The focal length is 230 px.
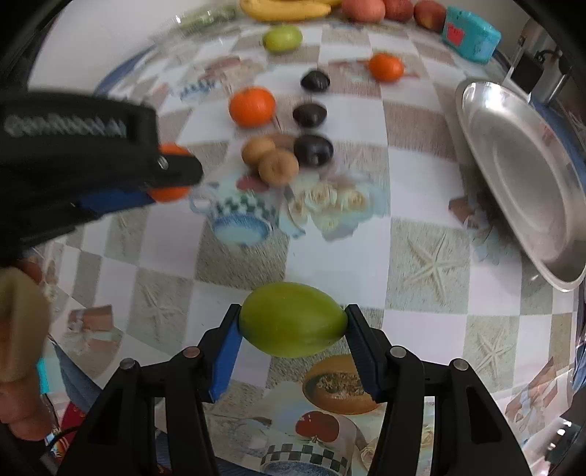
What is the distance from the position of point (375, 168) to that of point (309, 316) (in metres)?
0.119

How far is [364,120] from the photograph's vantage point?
0.161 metres

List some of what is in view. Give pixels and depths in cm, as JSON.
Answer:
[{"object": "green mango-shaped fruit", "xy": [292, 319], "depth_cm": 9.5}]

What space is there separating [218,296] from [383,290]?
110 mm

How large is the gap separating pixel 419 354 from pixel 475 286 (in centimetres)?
6.5

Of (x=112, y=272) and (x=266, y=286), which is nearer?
(x=266, y=286)

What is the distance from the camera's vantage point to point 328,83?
163 millimetres

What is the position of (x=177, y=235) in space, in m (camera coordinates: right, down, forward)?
(-0.092, -0.013, 0.163)

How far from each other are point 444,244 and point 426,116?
4.95 inches

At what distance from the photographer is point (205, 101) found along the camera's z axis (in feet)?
0.649

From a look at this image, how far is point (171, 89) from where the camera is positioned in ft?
0.725

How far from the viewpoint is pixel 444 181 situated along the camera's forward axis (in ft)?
0.459

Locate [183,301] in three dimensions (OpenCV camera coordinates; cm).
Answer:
(-8.1, 3.7, 15.1)

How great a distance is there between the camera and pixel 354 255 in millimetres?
140

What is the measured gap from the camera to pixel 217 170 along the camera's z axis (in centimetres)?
17.1

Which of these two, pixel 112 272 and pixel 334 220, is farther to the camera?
pixel 112 272

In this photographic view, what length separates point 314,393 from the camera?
119 millimetres

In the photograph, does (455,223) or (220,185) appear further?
(220,185)
